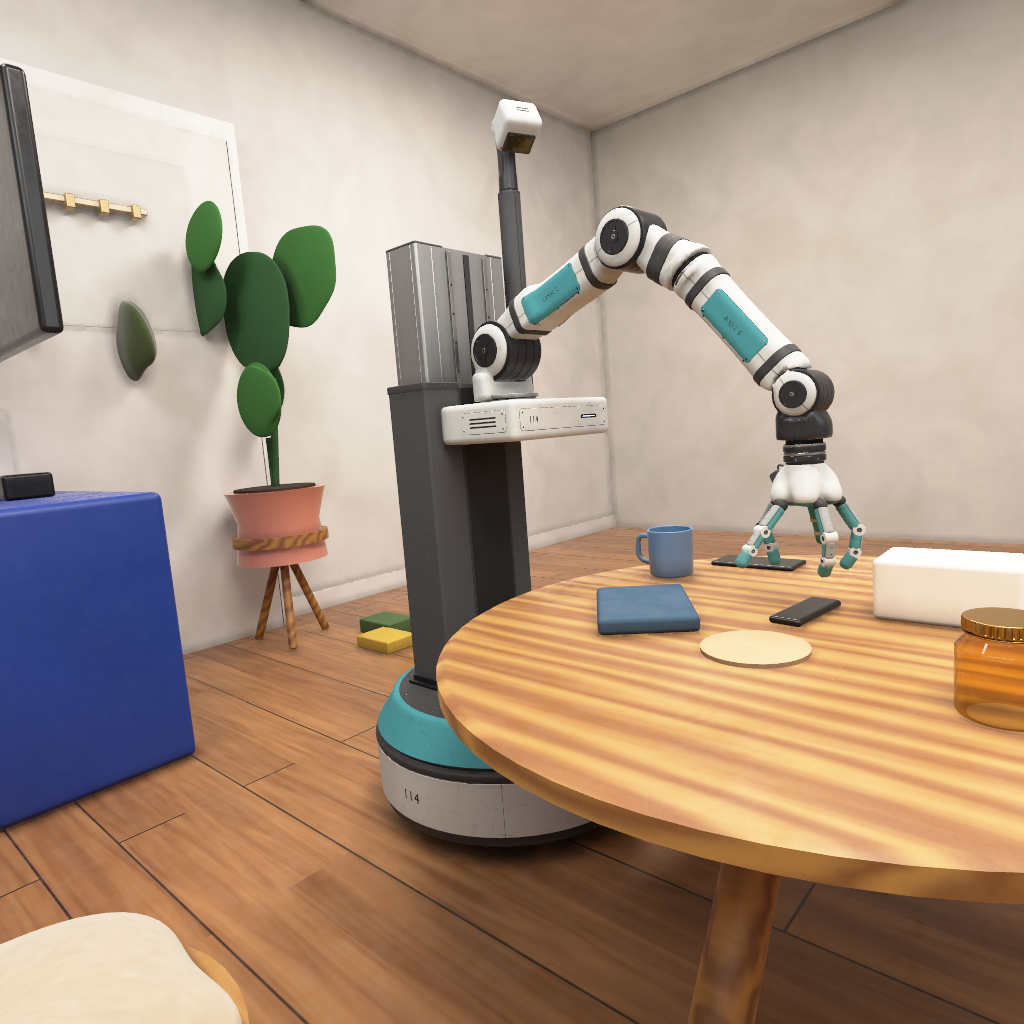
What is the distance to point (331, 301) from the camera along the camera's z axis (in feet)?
11.261

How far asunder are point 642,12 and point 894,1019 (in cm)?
422.0

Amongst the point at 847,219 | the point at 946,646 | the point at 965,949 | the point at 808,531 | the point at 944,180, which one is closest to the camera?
the point at 946,646

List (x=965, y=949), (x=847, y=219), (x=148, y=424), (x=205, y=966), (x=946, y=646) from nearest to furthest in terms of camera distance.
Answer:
(x=205, y=966) < (x=946, y=646) < (x=965, y=949) < (x=148, y=424) < (x=847, y=219)

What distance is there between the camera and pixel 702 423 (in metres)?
4.743

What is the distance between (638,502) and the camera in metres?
5.173

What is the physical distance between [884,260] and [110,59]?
3867 mm

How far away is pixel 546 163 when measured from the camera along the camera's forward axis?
4.648 meters

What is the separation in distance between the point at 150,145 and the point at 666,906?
306.2 centimetres

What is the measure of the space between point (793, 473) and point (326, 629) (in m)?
2.426

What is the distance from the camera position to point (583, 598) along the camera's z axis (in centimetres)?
125.4

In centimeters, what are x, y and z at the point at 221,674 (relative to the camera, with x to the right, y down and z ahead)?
(-106.5, 59.6, 252.4)

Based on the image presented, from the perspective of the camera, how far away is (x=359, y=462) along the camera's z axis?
357.9 cm

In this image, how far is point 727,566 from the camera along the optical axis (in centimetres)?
142.0

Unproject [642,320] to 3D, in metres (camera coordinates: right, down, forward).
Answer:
(0.936, -1.374, 4.938)

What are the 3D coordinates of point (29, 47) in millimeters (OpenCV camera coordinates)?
(-1737, -1672, 2478)

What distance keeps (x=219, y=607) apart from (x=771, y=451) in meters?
3.393

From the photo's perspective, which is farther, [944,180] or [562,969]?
[944,180]

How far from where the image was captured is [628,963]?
103.7 centimetres

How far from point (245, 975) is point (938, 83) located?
4.710m

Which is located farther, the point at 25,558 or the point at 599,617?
the point at 25,558

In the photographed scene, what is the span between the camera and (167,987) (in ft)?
1.984
